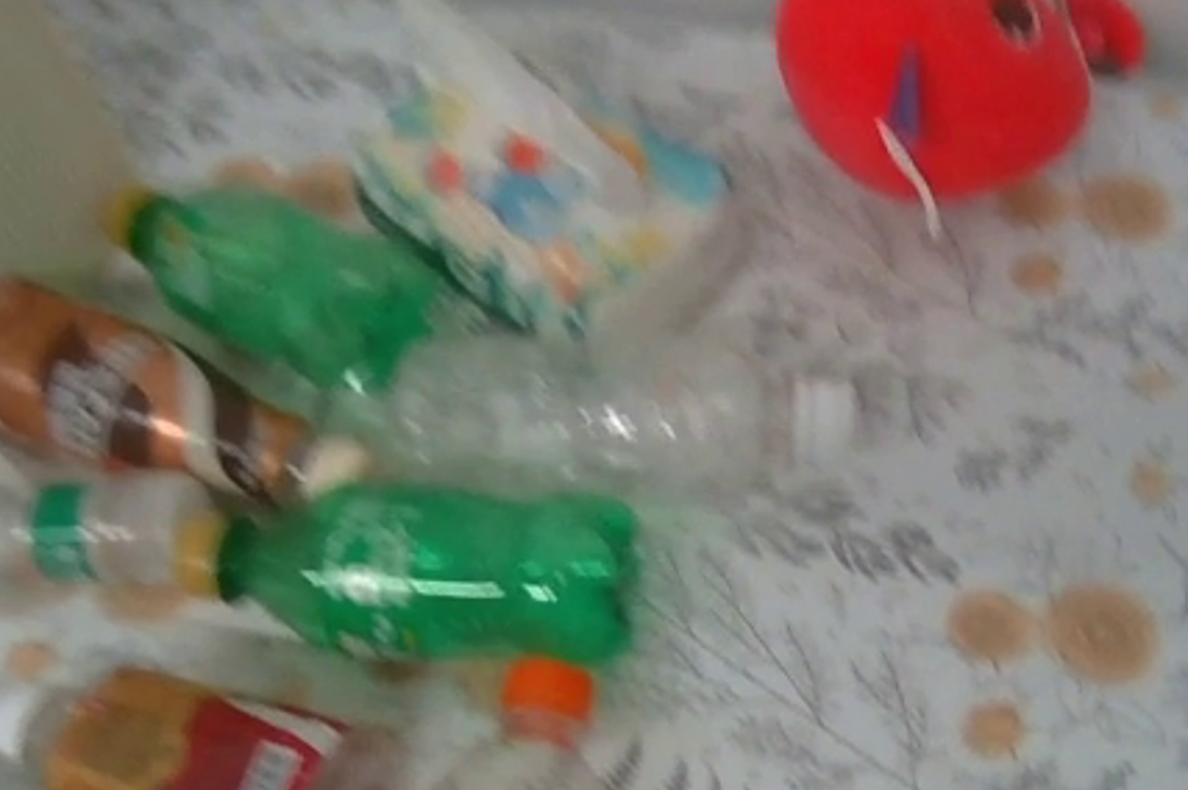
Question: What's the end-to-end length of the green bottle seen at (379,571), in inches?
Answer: It comes to about 6.3in.

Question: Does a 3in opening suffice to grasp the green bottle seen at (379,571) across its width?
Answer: yes

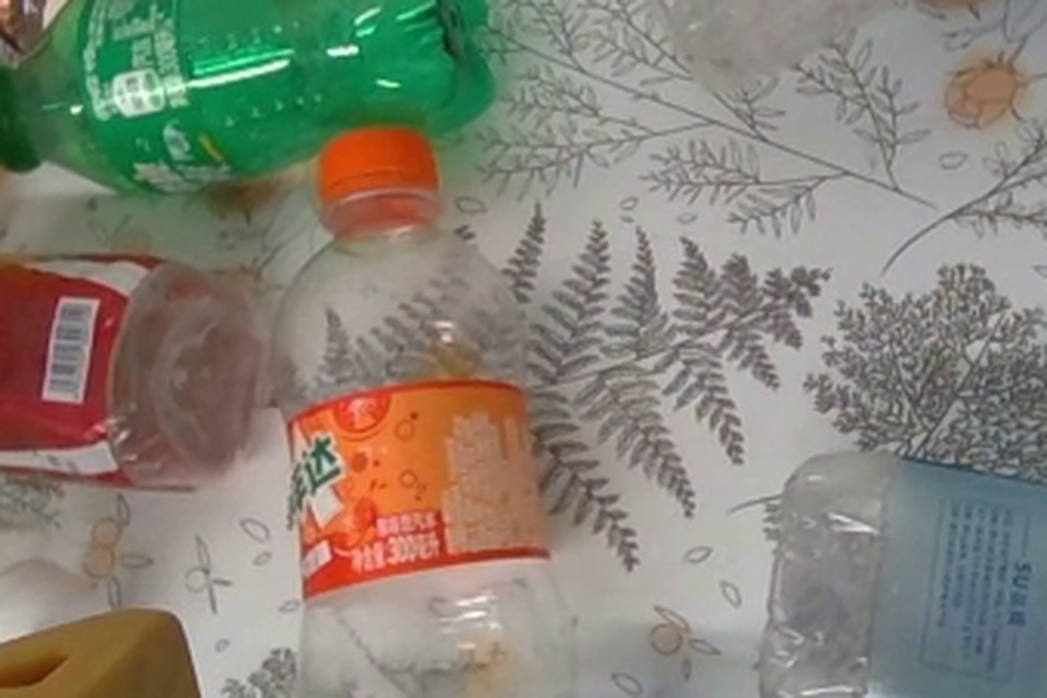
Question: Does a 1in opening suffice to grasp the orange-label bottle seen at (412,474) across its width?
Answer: no

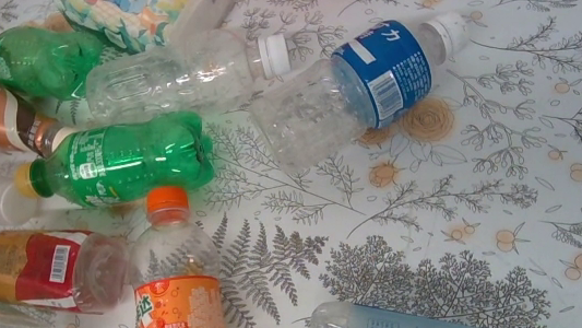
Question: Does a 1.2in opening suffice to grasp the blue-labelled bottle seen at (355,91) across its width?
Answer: no

